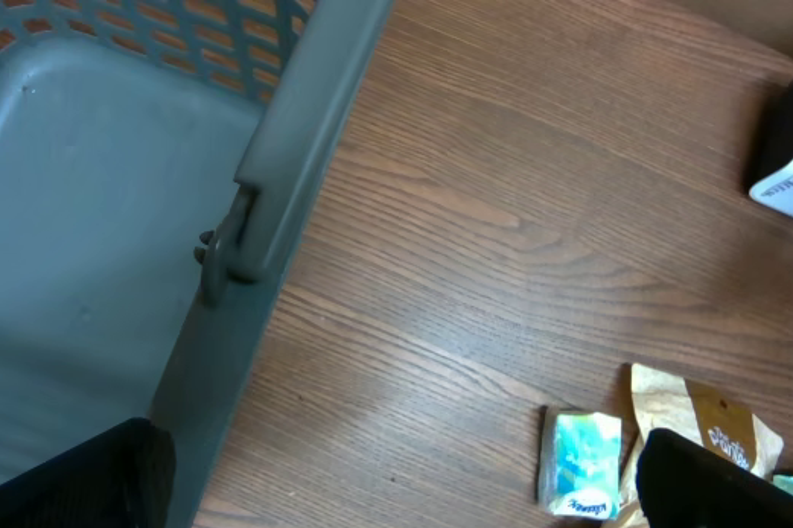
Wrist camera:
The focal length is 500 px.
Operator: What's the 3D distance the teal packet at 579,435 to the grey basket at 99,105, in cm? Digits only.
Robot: 41.6
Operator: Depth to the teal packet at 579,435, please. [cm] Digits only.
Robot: 35.5
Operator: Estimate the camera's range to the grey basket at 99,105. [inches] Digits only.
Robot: 13.7
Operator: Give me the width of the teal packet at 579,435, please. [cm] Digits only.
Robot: 5.4
